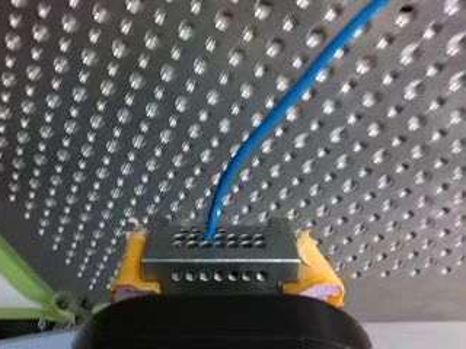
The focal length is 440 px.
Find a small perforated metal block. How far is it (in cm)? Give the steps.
Position in the image: (242, 263)
Opposite edges: (143, 258), (297, 256)
Apparent size = √((297 − 143)² + (258 − 256)²) = 154 px
Physical size ≈ 3.9 cm
Distance = focal length × physical size ÷ apparent size = 440 × 3.9 ÷ 154 = 11.1 cm
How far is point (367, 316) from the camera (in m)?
0.36
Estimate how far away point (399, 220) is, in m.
0.28
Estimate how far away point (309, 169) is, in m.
0.27
